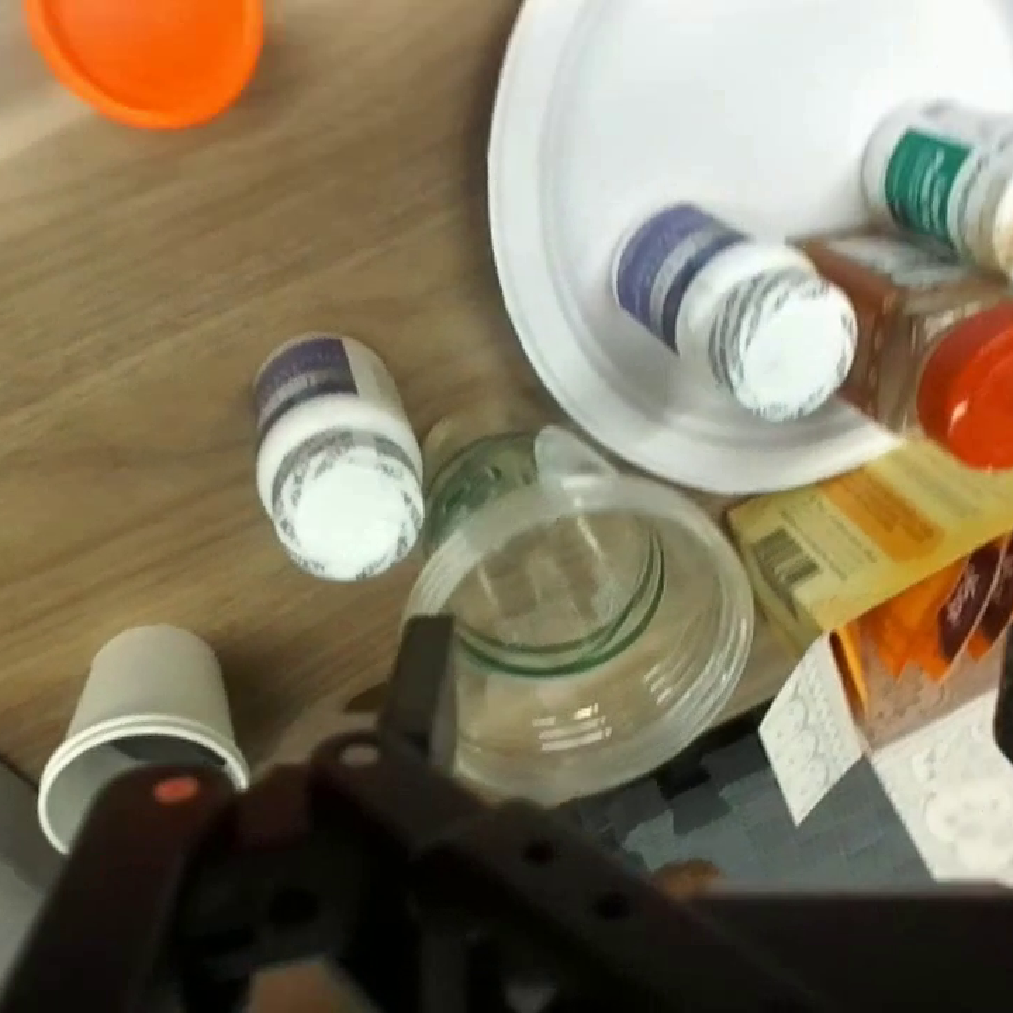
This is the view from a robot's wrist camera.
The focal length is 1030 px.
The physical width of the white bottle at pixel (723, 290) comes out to 4.3 centimetres.
